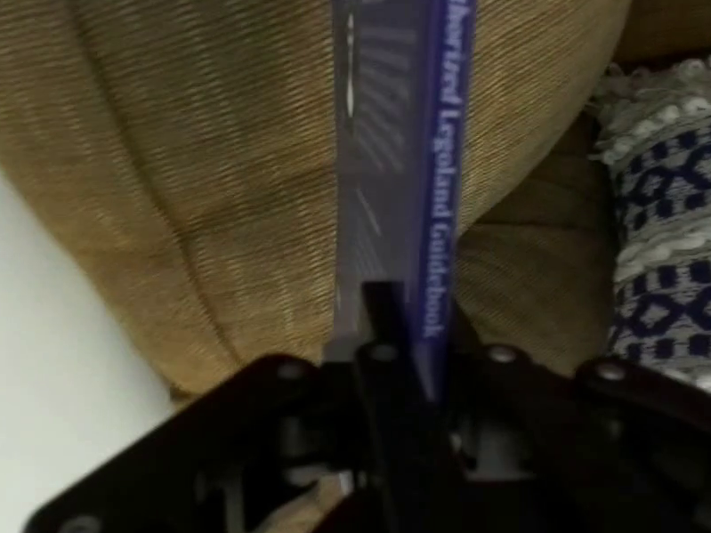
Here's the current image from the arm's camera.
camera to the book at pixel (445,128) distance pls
Roughly 12 centimeters.
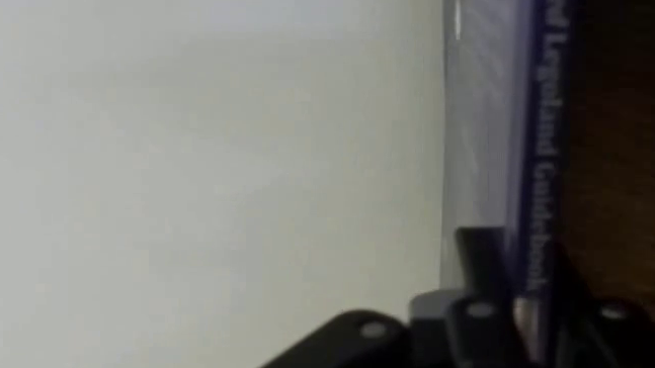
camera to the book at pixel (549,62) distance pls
Roughly 12 centimeters.
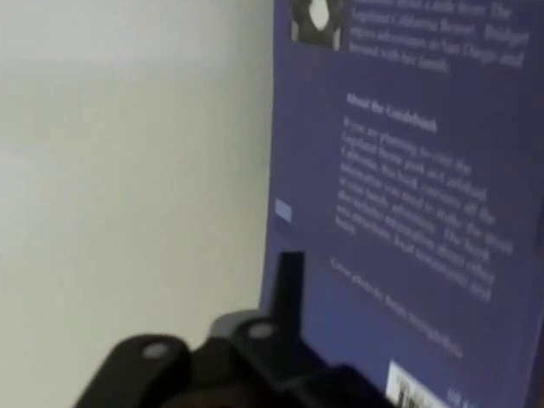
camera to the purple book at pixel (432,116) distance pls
Roughly 18 centimeters.
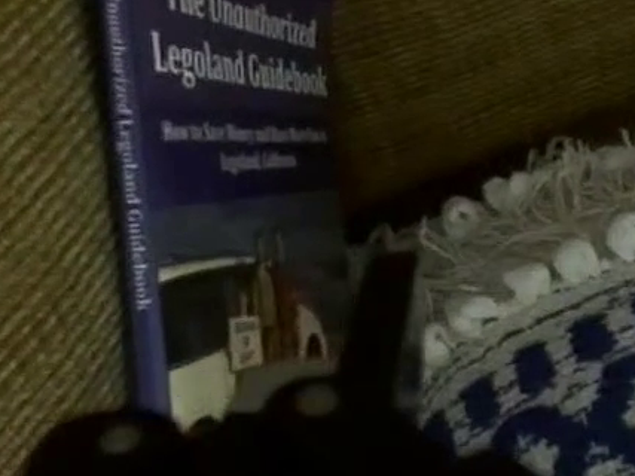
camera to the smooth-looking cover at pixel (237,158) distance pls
Roughly 32 centimeters.
